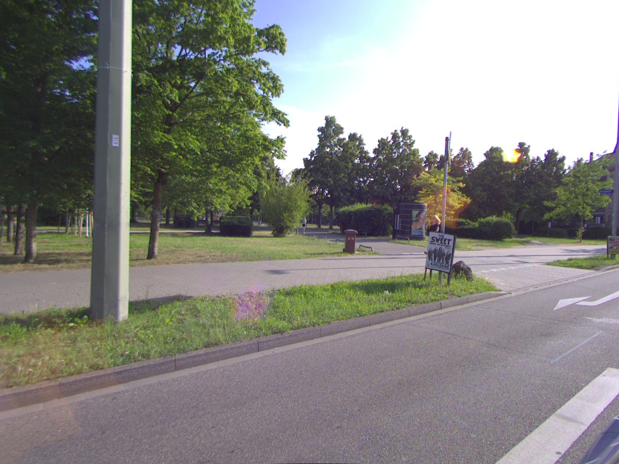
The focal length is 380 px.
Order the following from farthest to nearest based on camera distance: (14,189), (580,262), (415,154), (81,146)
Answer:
1. (415,154)
2. (81,146)
3. (580,262)
4. (14,189)

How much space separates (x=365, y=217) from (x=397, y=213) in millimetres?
3726

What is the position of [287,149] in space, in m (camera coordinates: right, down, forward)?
(-0.81, -2.89, 14.02)

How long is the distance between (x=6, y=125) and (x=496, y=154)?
183 ft

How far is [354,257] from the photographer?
13.3m

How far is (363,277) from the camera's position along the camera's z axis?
30.1ft

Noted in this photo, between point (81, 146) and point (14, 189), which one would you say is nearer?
point (14, 189)

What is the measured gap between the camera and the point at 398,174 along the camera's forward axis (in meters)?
49.9

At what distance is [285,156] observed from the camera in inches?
543

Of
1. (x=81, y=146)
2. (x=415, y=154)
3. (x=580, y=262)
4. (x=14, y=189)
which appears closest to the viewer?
(x=14, y=189)

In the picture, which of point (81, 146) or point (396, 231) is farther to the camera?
point (396, 231)

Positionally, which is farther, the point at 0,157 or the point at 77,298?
the point at 0,157

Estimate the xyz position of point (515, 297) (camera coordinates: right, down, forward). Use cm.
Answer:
(444, 136, 819)

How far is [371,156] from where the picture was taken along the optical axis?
5407 centimetres

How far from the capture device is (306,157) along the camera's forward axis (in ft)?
157

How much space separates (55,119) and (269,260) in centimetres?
629

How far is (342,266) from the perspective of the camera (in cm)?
1091

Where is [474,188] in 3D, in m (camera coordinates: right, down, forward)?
(22.50, -5.70, 51.88)

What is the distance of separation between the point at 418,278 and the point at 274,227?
21.2 m

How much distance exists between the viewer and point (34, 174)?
28.4 ft

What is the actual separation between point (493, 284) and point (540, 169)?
52.7 metres

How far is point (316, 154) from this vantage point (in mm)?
47812

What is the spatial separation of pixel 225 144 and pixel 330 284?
568 cm
